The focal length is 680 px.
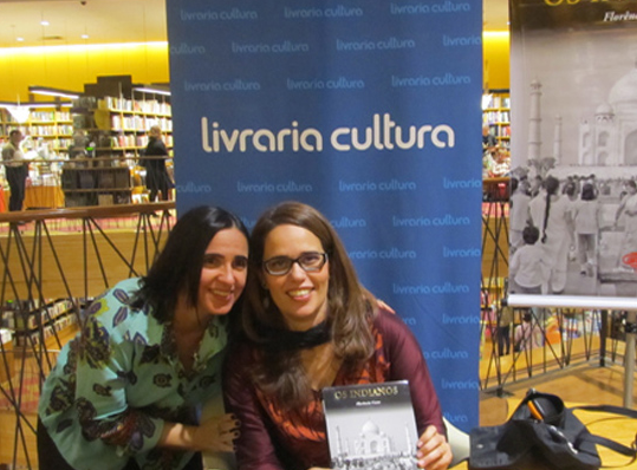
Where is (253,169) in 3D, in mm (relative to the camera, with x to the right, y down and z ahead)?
(-213, -215, 2251)

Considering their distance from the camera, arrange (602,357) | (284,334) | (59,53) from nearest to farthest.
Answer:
1. (284,334)
2. (602,357)
3. (59,53)

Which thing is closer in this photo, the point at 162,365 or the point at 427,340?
the point at 162,365

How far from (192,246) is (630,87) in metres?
1.58

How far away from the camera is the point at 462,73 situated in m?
2.20

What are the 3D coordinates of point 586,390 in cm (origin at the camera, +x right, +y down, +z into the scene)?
(184, 107, 458)

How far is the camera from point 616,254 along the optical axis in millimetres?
2408

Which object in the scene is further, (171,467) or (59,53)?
(59,53)

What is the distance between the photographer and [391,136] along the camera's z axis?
2.23 meters

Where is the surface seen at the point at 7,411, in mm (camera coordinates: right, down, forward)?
(-3195, 1820, 7015)

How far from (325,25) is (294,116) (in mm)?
306

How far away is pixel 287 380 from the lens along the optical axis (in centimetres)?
176

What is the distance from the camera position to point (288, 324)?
185 cm

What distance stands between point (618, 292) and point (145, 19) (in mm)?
10301

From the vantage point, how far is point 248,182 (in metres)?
2.26

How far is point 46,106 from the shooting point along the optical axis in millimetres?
14052

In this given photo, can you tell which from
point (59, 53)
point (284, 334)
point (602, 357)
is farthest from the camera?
point (59, 53)

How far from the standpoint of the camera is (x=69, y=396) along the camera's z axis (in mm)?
1983

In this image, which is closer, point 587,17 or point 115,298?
point 115,298

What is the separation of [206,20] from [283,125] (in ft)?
1.36

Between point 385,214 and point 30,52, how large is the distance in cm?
1361

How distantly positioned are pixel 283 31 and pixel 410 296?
973mm

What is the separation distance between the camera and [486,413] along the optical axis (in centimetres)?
474
